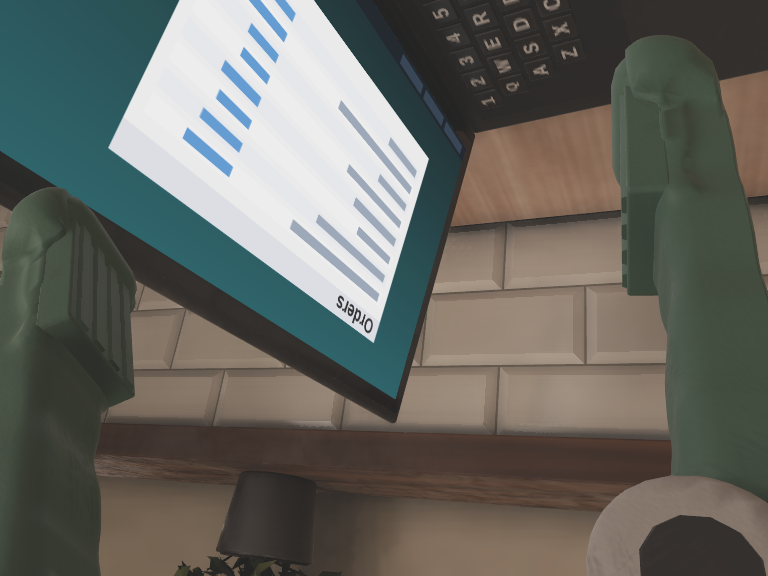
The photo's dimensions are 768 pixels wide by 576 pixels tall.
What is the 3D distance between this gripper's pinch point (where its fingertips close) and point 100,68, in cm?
15.0

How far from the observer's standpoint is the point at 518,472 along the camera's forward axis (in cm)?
53.9

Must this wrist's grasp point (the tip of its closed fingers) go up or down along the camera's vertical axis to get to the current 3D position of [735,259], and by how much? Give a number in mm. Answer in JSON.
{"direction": "down", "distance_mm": 19}

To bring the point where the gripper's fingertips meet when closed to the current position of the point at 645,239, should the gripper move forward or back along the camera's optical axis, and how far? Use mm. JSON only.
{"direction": "back", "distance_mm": 35}

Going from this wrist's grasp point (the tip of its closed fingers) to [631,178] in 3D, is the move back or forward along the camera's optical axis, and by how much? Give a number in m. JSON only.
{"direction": "back", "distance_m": 0.039}

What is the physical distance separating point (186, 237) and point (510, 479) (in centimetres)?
37.4

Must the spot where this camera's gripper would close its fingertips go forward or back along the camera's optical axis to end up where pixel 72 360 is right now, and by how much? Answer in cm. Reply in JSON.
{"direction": "back", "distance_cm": 2.6}

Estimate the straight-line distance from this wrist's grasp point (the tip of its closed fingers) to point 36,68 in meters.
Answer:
0.144

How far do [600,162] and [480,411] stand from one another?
23.3cm

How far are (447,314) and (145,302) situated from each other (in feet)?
1.268

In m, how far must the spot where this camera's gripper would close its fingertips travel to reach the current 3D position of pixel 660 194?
0.062

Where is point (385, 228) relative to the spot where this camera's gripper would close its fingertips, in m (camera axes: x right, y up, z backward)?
(0.008, 0.014, -0.268)

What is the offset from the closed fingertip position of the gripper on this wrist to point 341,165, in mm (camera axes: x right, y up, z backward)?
(-16, 44, -227)

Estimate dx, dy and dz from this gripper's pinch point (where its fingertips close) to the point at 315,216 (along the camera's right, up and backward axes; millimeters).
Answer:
(-29, 15, -211)

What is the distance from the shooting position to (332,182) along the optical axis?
0.355 meters

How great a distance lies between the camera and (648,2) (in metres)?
0.376

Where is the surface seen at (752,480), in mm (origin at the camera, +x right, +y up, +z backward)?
(34, -18, -61)

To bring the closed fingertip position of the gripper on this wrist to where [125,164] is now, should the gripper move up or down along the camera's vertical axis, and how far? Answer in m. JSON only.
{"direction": "up", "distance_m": 0.024}

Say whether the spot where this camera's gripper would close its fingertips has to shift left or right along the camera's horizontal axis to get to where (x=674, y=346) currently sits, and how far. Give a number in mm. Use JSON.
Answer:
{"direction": "right", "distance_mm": 40}

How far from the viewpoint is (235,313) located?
30.1 centimetres
